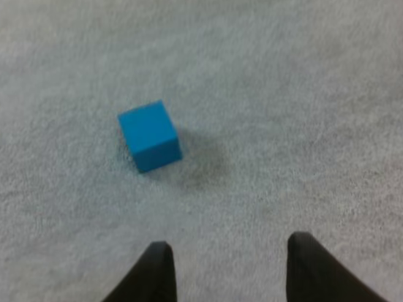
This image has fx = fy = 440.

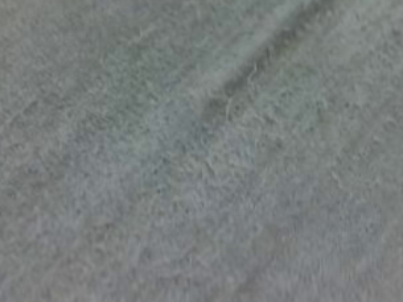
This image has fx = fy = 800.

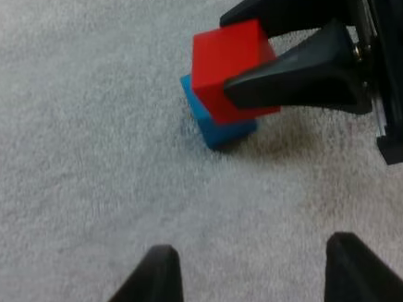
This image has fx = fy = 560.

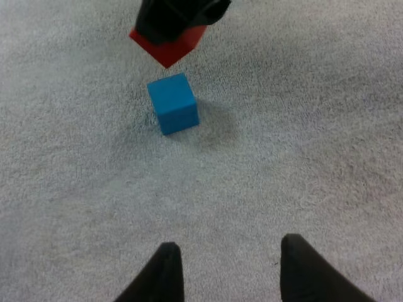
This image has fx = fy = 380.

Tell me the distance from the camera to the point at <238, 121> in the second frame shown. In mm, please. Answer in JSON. {"estimate_mm": 368}
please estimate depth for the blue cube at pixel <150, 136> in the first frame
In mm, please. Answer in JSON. {"estimate_mm": 334}
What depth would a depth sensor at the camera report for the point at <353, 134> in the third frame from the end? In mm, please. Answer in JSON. {"estimate_mm": 362}
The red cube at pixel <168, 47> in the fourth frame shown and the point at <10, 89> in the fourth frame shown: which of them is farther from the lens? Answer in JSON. {"estimate": "point at <10, 89> in the fourth frame shown"}
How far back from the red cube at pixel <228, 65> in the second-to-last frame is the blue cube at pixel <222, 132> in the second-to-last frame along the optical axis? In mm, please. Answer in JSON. {"estimate_mm": 63}
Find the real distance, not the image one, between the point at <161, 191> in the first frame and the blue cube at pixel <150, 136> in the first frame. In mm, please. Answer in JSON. {"estimate_mm": 48}
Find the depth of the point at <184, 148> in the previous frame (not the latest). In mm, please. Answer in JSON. {"estimate_mm": 391}
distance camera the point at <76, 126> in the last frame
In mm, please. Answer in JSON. {"estimate_mm": 386}
